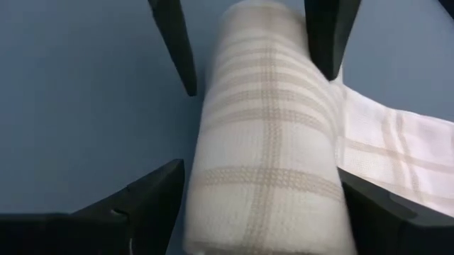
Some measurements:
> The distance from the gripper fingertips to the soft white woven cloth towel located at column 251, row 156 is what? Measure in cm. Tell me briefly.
It measures 3.5 cm.
